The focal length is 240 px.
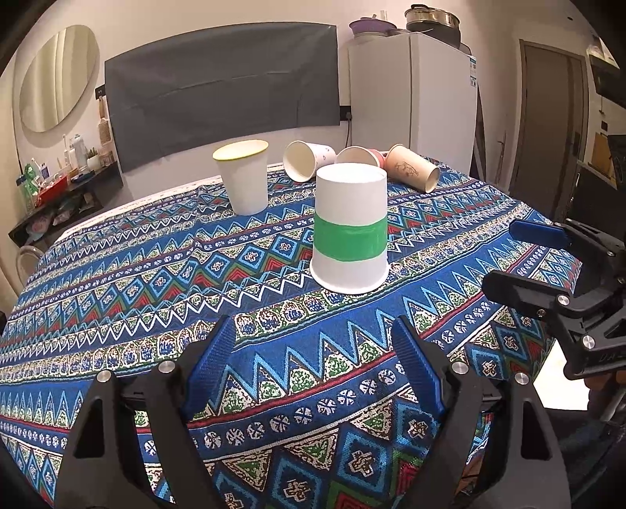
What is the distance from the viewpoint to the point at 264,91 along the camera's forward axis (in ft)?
3.045

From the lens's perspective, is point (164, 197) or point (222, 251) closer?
point (222, 251)

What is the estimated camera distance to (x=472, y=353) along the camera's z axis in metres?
0.136

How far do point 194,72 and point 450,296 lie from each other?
1206 millimetres

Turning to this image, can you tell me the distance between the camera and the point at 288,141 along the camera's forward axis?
3.680 feet

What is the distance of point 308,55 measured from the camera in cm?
89.1

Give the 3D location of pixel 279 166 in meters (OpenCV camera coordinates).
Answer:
(-0.073, -0.202, 0.519)

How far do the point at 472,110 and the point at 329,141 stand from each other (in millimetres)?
796

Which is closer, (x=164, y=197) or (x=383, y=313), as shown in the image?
(x=383, y=313)

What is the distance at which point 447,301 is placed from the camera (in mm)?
180

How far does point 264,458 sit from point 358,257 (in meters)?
0.150

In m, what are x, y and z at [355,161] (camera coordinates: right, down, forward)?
(0.069, -0.151, 0.366)

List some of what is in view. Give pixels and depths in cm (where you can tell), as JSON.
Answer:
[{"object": "fridge", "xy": [415, 98], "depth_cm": 73.4}, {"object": "green band", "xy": [350, 231]}, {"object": "patterned tablecloth", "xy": [117, 298], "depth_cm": 19.2}]

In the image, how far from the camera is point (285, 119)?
1.045m

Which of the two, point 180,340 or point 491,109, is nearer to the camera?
point 180,340

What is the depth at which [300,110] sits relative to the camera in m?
1.048

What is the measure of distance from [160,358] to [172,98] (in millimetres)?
1123

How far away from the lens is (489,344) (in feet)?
0.451
